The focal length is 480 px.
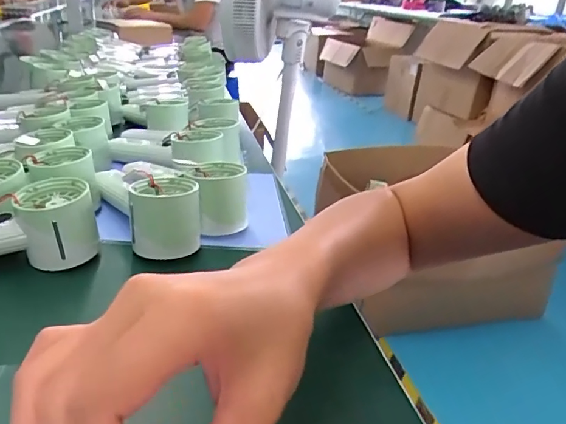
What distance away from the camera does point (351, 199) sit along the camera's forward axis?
15.29 inches

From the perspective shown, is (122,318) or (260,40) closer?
(122,318)

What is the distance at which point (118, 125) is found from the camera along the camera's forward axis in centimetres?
78.1

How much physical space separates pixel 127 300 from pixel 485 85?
2724 millimetres

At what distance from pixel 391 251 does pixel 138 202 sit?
0.680ft

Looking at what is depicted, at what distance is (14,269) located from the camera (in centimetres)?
38.6

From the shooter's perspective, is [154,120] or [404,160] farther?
[404,160]

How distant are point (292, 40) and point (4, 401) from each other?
101.9cm

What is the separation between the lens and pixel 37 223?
365 mm

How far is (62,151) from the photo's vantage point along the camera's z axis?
0.49 m

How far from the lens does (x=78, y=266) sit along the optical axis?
398mm

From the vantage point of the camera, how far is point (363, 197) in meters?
0.39

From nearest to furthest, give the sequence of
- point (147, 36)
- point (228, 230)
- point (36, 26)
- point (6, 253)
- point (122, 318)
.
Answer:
point (122, 318) → point (6, 253) → point (228, 230) → point (147, 36) → point (36, 26)

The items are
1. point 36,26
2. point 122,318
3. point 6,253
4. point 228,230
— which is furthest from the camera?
point 36,26

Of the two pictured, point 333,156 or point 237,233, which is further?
point 333,156

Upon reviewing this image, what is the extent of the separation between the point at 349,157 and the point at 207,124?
1.15 m

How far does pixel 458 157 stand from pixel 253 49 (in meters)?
0.86

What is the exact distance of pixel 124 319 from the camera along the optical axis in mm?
160

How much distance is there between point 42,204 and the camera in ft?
1.30

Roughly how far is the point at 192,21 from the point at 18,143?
241.7 cm

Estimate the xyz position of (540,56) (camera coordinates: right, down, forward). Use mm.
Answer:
(1065, -652, 2141)

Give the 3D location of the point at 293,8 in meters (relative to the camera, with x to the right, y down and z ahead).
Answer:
(0.023, -0.461, 1.092)

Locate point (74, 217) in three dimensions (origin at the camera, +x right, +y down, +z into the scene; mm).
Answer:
(-171, 5, 380)
